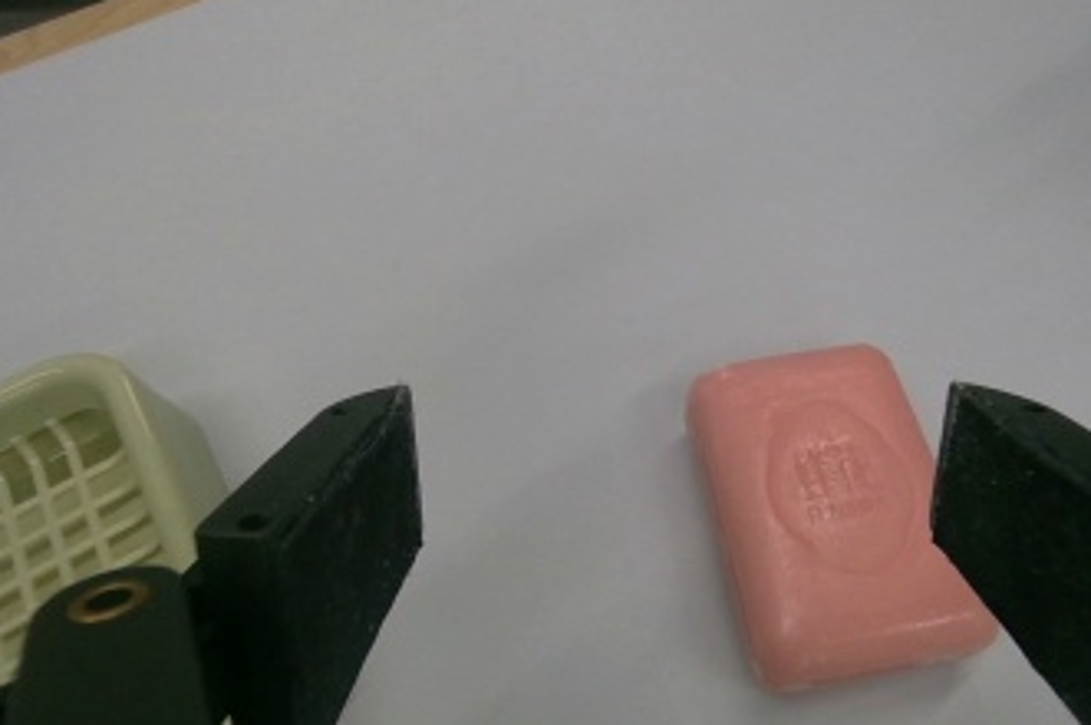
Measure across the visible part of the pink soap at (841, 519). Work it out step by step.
True size: about 7.5 cm
Endpoints: (797, 354), (881, 669)
Size in the image = sqrt((881 - 797)^2 + (669 - 354)^2) = 326 px
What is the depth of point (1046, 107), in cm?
26.7
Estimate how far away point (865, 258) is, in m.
0.232
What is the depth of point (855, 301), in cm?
22.3
